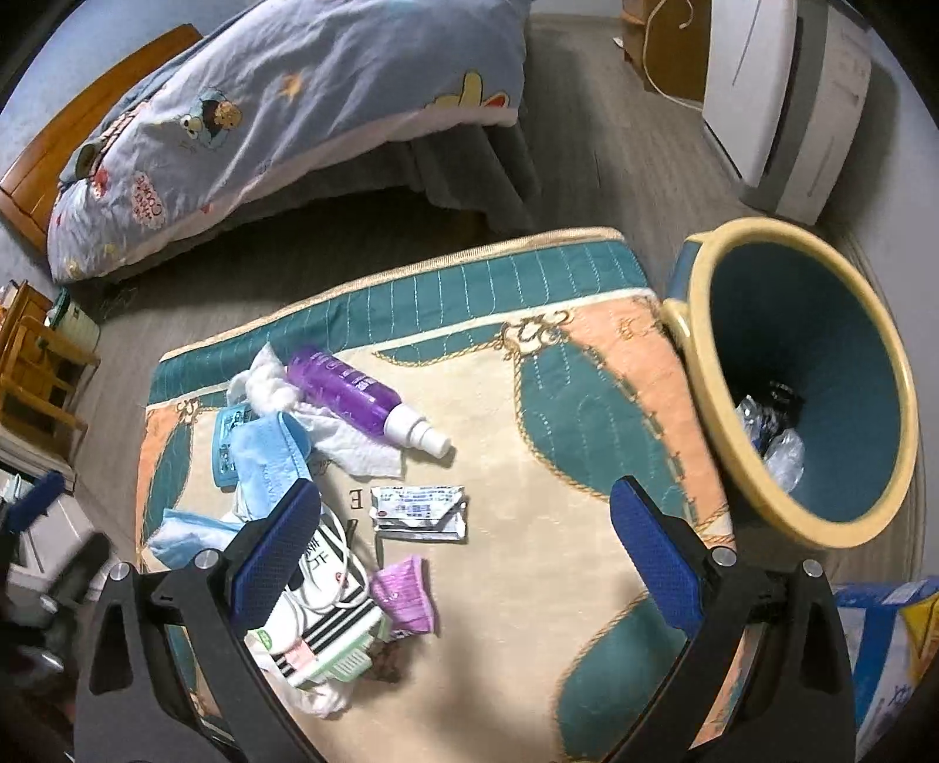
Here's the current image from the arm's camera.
Assuming the axes x right, y up, z backward, what is the location of the purple bottle in cm relative to the camera?
Answer: (-8.6, 0.1, -22.2)
